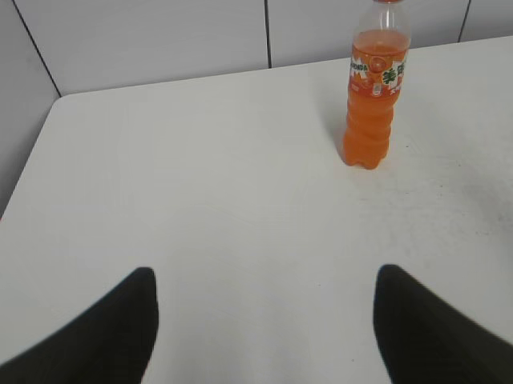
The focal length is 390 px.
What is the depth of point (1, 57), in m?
0.584
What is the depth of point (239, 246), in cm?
44.0
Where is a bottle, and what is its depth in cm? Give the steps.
Location: (373, 96)
Endpoints: (349, 78), (401, 87)
Apparent span = sqrt((401 - 349)^2 + (87 - 78)^2) = 53 px
True span ≈ 5.8 cm
Depth = focal length * true span / apparent span = 390 * 5.8 / 53 = 42.7 cm
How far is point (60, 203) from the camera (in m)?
0.513
